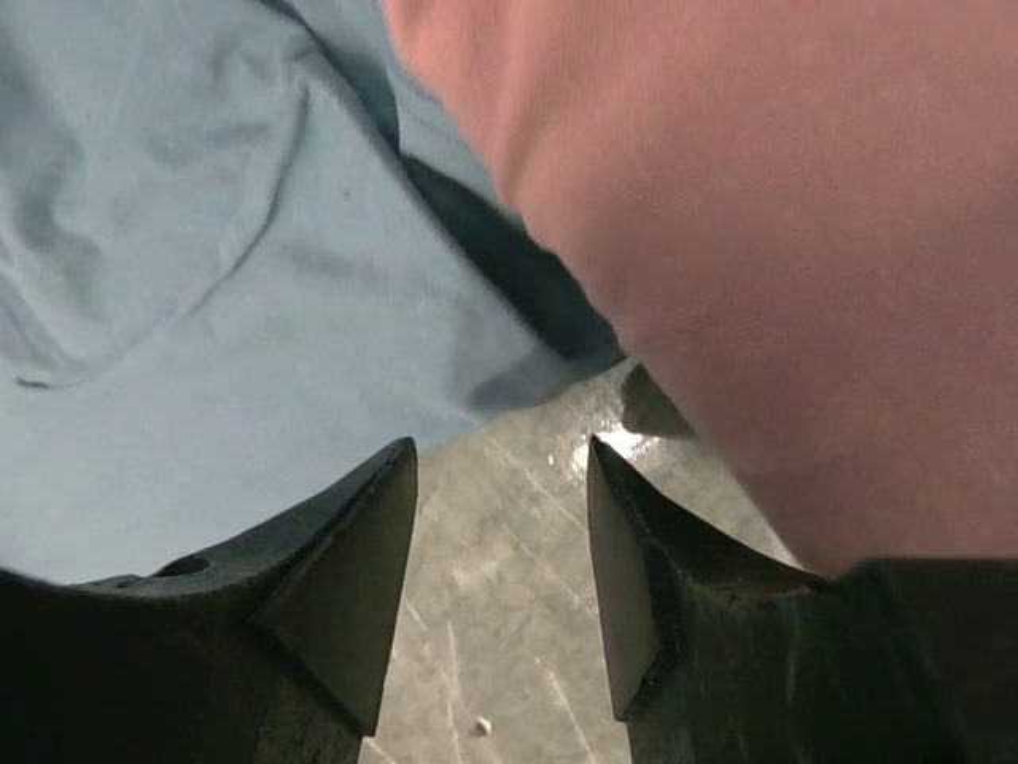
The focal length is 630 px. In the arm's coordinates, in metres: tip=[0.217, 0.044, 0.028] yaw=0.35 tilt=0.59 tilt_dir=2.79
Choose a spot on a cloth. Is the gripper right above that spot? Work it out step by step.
Cloth: at (772, 183)
Spot straight below the gripper: (538, 415)
Gap right in the picture ≈ 0.054 m
Gap up in the picture ≈ 0.074 m
Picture right, in the arm's axes = (cos(yaw), sin(yaw)) = (cos(0.35), sin(0.35)) = (0.939, 0.343)
Picture up, in the arm's axes = (-sin(yaw), cos(yaw)) = (-0.343, 0.939)
Move = gap right * picture right + gap up * picture up = 0.054 * (0.939, 0.343) + 0.074 * (-0.343, 0.939) = (0.025, 0.088) m
Target = tip + move = (0.217, 0.044) + (0.025, 0.088) = (0.242, 0.132) m
Length of the move = sqrt(0.025^2 + 0.088^2) = 0.091 m
Lined up (within 0.02 m)? 0.091 >= 0.02, so no
